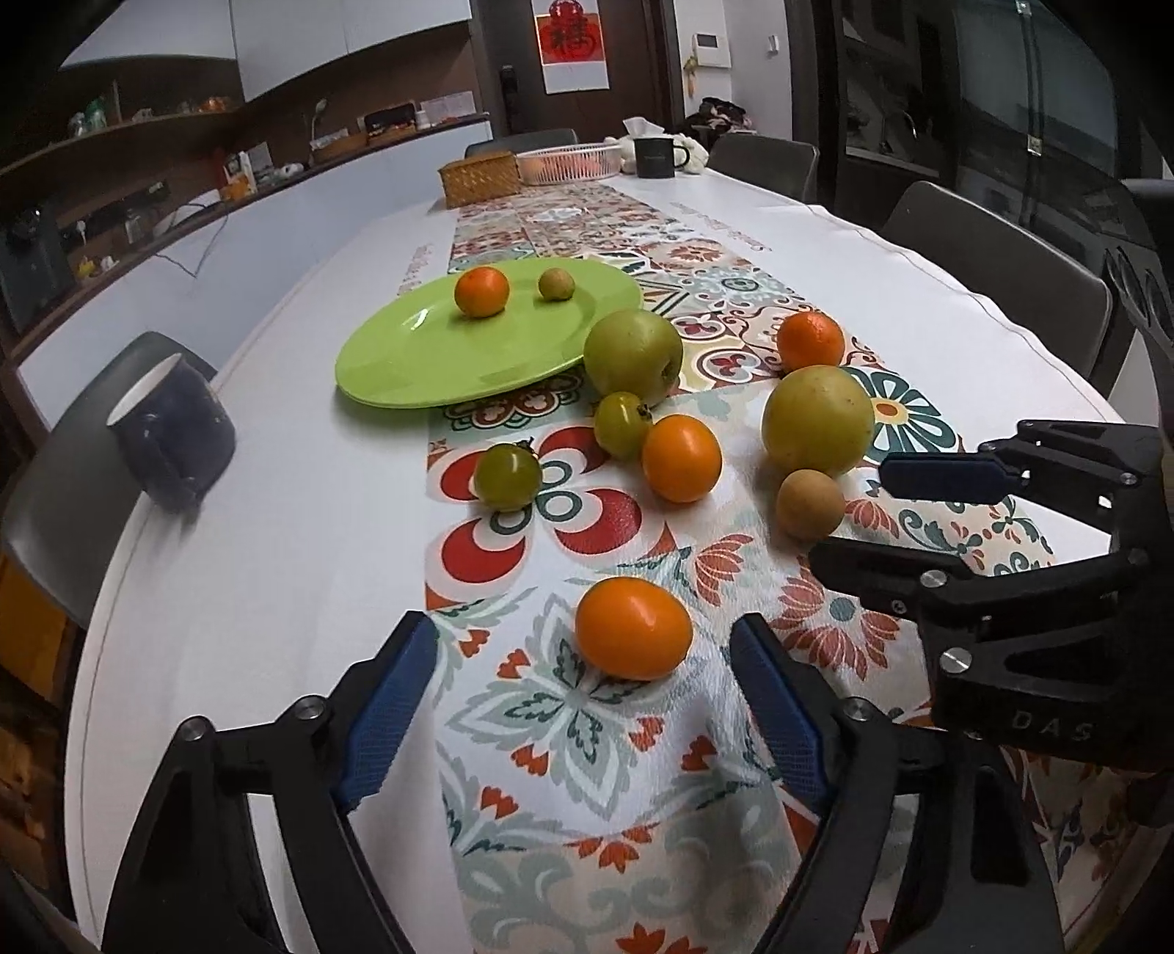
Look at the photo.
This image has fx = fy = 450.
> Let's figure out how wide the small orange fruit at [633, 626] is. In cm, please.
My estimate is 3.4 centimeters.
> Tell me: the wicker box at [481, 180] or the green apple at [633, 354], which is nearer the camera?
The nearer one is the green apple.
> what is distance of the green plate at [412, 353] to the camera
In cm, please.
The camera is 29.0 centimeters from the green plate at [412, 353].
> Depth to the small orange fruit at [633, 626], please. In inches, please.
4.7 inches or so.
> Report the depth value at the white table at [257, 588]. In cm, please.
Approximately 17.4 centimeters.
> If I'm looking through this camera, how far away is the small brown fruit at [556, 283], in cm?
30.2 centimeters, roughly.
